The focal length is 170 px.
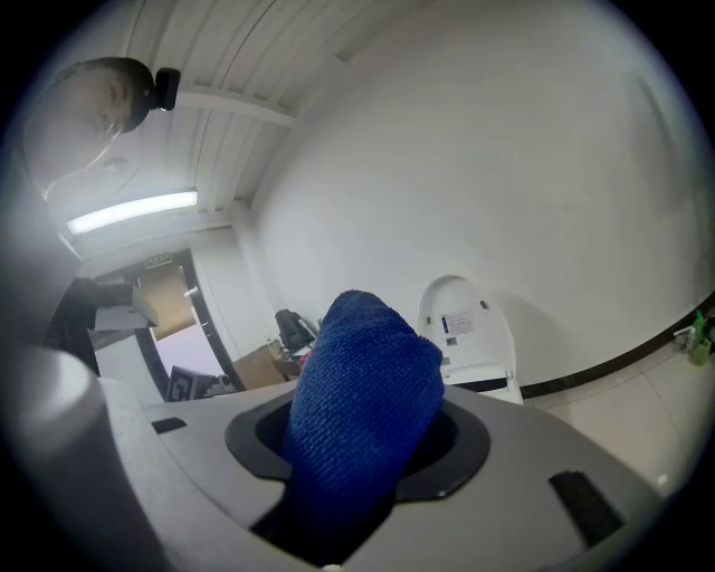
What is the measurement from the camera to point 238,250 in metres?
1.88

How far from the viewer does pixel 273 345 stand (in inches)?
62.40

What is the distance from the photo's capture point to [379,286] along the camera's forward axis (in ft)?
3.55

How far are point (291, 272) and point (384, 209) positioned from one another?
3.668ft

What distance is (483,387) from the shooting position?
0.56 metres

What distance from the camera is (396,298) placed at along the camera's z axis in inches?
40.43

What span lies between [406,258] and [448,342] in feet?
1.63

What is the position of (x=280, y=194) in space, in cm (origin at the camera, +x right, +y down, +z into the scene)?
(-78.8, -92.3, 150.7)

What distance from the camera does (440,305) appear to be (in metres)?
0.74

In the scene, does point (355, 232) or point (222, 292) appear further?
point (222, 292)

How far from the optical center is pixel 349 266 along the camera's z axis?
1195mm

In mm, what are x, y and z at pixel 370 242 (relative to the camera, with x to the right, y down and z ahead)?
(75, -273, 1056)

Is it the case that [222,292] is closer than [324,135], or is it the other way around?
[324,135]

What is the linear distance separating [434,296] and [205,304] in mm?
2224

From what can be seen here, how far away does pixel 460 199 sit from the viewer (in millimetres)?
685

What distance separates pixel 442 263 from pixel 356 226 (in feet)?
1.95

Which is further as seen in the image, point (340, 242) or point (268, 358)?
point (268, 358)

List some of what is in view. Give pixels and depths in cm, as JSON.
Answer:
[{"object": "cloth", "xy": [364, 401], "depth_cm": 6.1}]
